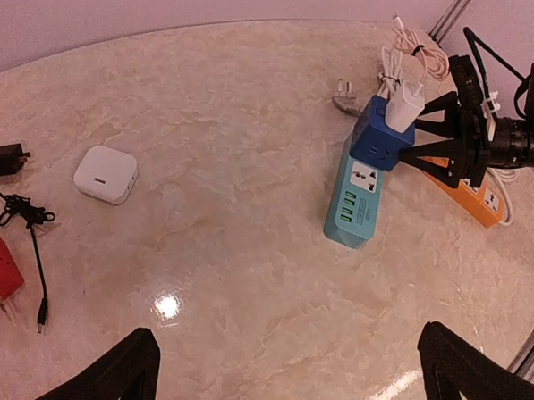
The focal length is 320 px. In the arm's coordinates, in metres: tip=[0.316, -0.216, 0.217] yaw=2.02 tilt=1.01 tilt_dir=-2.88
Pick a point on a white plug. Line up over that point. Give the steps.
White plug: pixel (403, 108)
Going straight down, the gripper lands at: (225, 352)
Gap right in the image ≈ 0.156 m
Gap up in the image ≈ 0.224 m
Image right, in the arm's axes = (cos(yaw), sin(yaw)) = (cos(2.02), sin(2.02)) = (-0.434, 0.901)
Image up, in the arm's axes = (-sin(yaw), cos(yaw)) = (-0.901, -0.434)
Move = gap right × image right + gap up × image up = 0.156 × (-0.434, 0.901) + 0.224 × (-0.901, -0.434) = (-0.270, 0.043) m
Goal = tip + move = (0.316, -0.216) + (-0.270, 0.043) = (0.046, -0.173) m
Distance to move = √((-0.270)² + 0.043²) = 0.273 m
Lined up to begin with (within 0.02 m)? 0.273 ≥ 0.02, so no
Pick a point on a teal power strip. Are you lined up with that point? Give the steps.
Teal power strip: pixel (354, 203)
Going straight down, the gripper lands at: (225, 352)
Gap right in the image ≈ 0.129 m
Gap up in the image ≈ 0.155 m
Image right, in the arm's axes = (cos(yaw), sin(yaw)) = (cos(2.02), sin(2.02)) = (-0.434, 0.901)
Image up, in the arm's axes = (-sin(yaw), cos(yaw)) = (-0.901, -0.434)
Move = gap right × image right + gap up × image up = 0.129 × (-0.434, 0.901) + 0.155 × (-0.901, -0.434) = (-0.196, 0.049) m
Goal = tip + move = (0.316, -0.216) + (-0.196, 0.049) = (0.120, -0.167) m
Distance to move = √((-0.196)² + 0.049²) = 0.202 m
Lined up (within 0.02 m)? 0.202 ≥ 0.02, so no
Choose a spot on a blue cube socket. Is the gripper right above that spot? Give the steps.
Blue cube socket: pixel (377, 139)
Going straight down, the gripper lands at: (225, 352)
Gap right in the image ≈ 0.146 m
Gap up in the image ≈ 0.215 m
Image right, in the arm's axes = (cos(yaw), sin(yaw)) = (cos(2.02), sin(2.02)) = (-0.434, 0.901)
Image up, in the arm's axes = (-sin(yaw), cos(yaw)) = (-0.901, -0.434)
Move = gap right × image right + gap up × image up = 0.146 × (-0.434, 0.901) + 0.215 × (-0.901, -0.434) = (-0.257, 0.038) m
Goal = tip + move = (0.316, -0.216) + (-0.257, 0.038) = (0.059, -0.178) m
Distance to move = √((-0.257)² + 0.038²) = 0.260 m
Lined up (within 0.02 m)? 0.260 ≥ 0.02, so no
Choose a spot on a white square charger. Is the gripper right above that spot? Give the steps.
White square charger: pixel (106, 174)
Going straight down, the gripper lands at: (225, 352)
Gap right in the image ≈ -0.141 m
Gap up in the image ≈ 0.163 m
Image right, in the arm's axes = (cos(yaw), sin(yaw)) = (cos(2.02), sin(2.02)) = (-0.434, 0.901)
Image up, in the arm's axes = (-sin(yaw), cos(yaw)) = (-0.901, -0.434)
Move = gap right × image right + gap up × image up = -0.141 × (-0.434, 0.901) + 0.163 × (-0.901, -0.434) = (-0.086, -0.198) m
Goal = tip + move = (0.316, -0.216) + (-0.086, -0.198) = (0.230, -0.414) m
Distance to move = √((-0.086)² + (-0.198)²) = 0.216 m
Lined up (within 0.02 m)? 0.216 ≥ 0.02, so no
